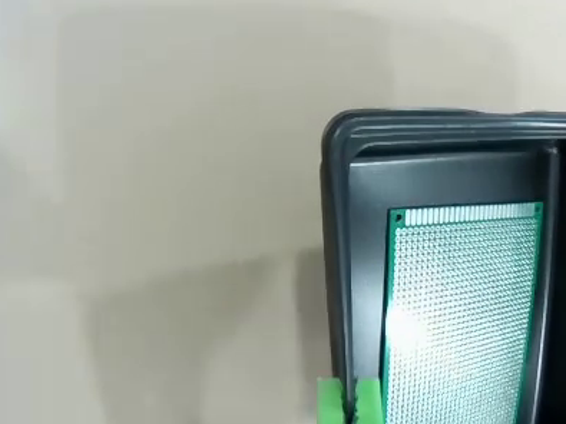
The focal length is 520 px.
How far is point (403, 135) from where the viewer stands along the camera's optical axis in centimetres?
12.6

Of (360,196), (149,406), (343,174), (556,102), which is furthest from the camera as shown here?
(556,102)

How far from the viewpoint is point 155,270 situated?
0.209 meters

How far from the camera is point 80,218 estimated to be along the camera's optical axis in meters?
0.194

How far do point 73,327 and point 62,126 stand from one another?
0.080m

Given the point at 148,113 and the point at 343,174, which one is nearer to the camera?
the point at 343,174

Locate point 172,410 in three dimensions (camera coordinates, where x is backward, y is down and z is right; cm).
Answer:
(-21.9, 8.8, -5.2)

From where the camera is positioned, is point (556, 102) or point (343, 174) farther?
point (556, 102)

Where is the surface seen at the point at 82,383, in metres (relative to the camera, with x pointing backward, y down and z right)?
(-0.202, 0.071, -0.087)

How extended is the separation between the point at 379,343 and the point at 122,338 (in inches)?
4.32

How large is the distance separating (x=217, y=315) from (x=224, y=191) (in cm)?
5.4

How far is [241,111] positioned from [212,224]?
0.159ft

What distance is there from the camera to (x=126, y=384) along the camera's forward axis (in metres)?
0.209

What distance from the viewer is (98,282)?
200mm

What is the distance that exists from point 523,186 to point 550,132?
0.030m

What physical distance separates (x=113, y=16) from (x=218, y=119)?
0.061m

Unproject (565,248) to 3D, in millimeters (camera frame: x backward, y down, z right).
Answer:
(-172, 12, 104)

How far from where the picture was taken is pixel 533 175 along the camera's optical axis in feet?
0.554

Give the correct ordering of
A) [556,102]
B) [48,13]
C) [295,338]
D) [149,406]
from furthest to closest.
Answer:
[556,102]
[295,338]
[149,406]
[48,13]

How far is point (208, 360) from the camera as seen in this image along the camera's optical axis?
22.3cm

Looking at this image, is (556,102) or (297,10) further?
(556,102)

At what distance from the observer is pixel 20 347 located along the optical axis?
189mm

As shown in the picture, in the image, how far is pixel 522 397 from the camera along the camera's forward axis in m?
0.186
